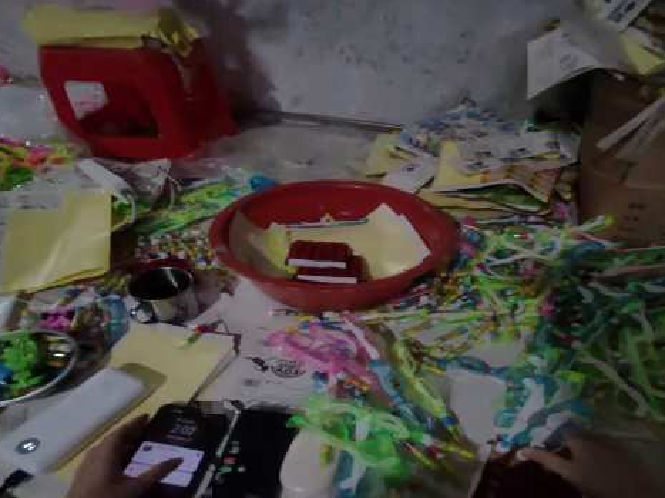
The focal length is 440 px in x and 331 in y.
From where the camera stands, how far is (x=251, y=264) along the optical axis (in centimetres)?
64.4

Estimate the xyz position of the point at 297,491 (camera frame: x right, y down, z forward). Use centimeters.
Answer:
(-3.4, 31.6, 39.1)

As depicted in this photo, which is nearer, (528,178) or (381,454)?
(381,454)

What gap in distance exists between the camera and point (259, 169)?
1036 mm

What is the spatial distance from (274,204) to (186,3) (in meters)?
0.856

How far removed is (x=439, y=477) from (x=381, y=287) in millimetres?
295

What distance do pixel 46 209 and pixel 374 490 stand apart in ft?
2.671

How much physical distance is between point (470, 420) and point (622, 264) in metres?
0.381

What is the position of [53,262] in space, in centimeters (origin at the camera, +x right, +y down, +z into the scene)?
(-43.3, 3.0, 70.3)

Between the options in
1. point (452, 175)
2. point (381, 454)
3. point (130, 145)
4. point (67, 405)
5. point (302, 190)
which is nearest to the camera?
point (381, 454)

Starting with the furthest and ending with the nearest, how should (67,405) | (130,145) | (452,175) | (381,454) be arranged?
(130,145)
(452,175)
(67,405)
(381,454)

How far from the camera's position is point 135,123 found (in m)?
1.251

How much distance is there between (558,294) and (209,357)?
49.8 centimetres

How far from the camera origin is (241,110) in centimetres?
137.6

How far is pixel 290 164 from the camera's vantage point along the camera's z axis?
1069 mm

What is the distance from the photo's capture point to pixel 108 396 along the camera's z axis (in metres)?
0.475

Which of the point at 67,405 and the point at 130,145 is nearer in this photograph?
the point at 67,405

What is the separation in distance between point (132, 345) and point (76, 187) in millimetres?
505

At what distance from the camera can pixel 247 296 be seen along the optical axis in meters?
0.674

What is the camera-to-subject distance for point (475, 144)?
85.6cm

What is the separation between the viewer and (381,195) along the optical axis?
2.297 feet

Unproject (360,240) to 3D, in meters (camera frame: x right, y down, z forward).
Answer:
(0.047, -0.015, 0.735)
